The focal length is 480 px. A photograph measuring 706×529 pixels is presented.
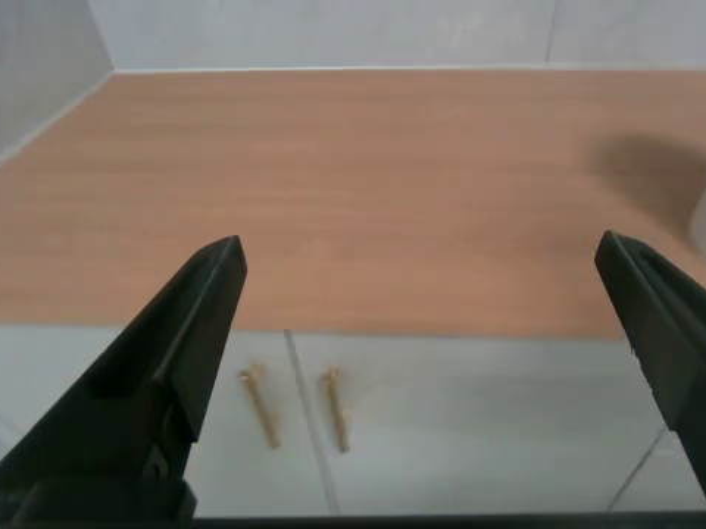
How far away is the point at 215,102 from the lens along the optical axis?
778 millimetres

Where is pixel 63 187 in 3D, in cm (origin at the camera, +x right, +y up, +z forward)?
(-34.7, 9.3, 60.2)

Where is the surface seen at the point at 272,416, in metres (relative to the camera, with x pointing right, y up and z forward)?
(-0.090, -0.172, 0.546)

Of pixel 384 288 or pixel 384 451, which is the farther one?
pixel 384 451

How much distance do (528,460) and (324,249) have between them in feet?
1.221

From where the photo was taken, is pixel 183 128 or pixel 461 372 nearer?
pixel 461 372

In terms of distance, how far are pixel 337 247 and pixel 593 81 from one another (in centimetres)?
60.0

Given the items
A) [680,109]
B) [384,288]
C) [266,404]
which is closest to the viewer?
[384,288]

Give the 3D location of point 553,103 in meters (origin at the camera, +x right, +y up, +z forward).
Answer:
(0.311, 0.250, 0.726)

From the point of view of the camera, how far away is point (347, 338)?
0.414m

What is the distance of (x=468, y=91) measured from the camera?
772 mm

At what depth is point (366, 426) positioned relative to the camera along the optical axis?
1.793 ft

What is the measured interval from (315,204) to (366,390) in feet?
0.686

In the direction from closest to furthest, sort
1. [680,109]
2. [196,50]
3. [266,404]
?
[266,404], [680,109], [196,50]

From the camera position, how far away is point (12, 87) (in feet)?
2.339

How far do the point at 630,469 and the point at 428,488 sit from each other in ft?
0.875

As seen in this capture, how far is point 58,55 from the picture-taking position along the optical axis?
2.577ft

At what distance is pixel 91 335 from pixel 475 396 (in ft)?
1.205

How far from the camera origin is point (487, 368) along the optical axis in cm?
43.3

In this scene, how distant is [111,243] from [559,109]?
0.633 meters

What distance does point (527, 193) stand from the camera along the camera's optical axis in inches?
21.18

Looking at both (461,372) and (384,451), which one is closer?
(461,372)

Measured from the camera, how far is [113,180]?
0.607 m
